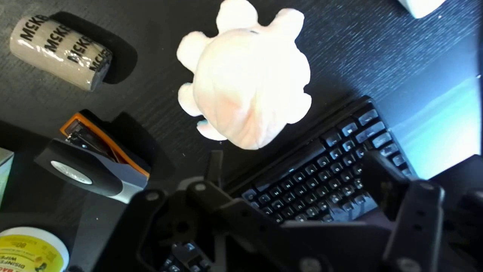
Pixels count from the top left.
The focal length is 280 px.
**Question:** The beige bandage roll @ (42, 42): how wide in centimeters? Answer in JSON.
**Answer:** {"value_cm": 4.8}

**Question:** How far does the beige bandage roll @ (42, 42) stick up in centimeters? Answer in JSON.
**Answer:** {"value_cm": 4.7}

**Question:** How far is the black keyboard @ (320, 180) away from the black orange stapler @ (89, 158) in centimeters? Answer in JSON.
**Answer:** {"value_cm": 27.9}

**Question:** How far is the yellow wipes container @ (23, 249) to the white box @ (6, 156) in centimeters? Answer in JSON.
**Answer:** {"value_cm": 12.7}

